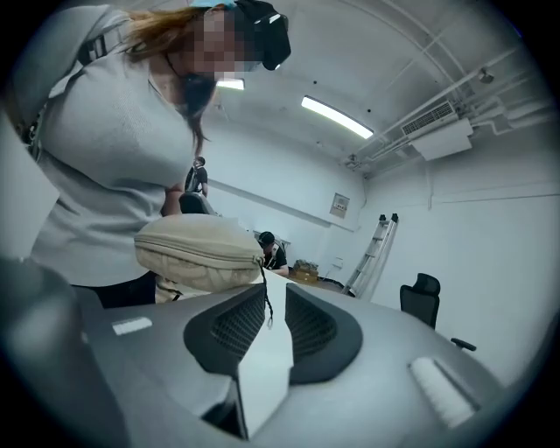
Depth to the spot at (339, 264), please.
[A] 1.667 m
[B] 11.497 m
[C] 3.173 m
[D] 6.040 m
[C]
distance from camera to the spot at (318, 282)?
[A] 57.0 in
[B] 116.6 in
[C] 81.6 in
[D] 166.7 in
[B]
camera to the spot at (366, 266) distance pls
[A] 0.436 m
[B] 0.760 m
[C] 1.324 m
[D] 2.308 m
[D]
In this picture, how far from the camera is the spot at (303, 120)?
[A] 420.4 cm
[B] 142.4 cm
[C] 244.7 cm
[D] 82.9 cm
[C]
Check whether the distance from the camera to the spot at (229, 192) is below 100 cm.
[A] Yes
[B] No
[B]
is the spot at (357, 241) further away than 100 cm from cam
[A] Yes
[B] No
[A]
